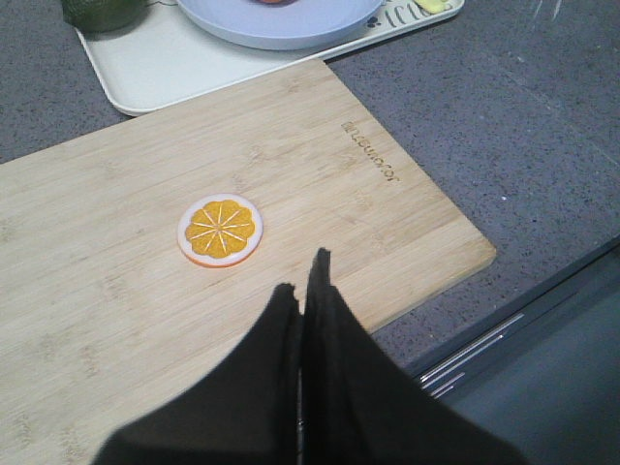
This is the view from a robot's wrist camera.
the plate or the orange slice nearer to camera
Answer: the orange slice
Do you know how wide the orange slice is?
Answer: 5.6 centimetres
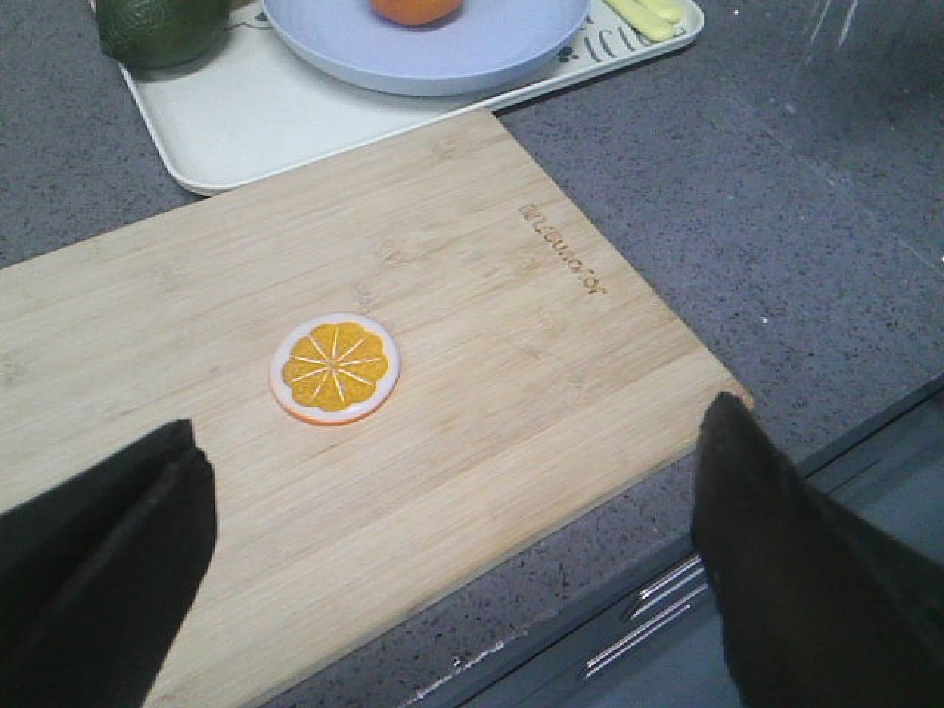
the plate or the orange slice near x=335, y=365 nearer to camera
Answer: the orange slice
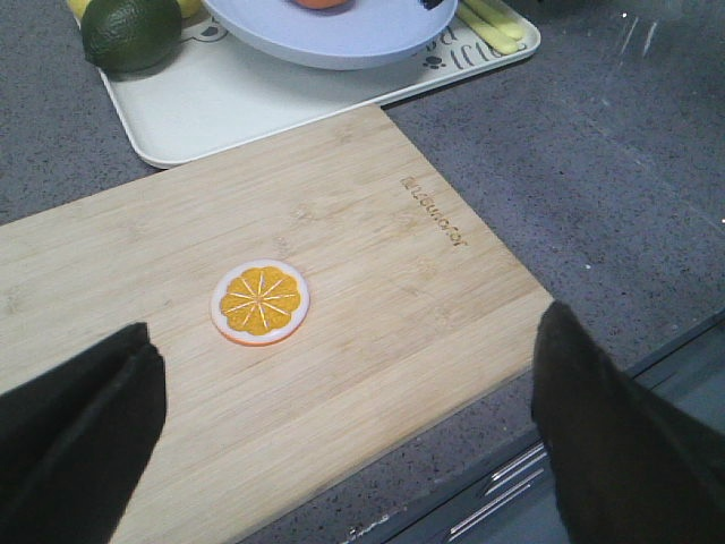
the tray near x=222, y=95 or the wooden cutting board nearer to camera
Answer: the wooden cutting board
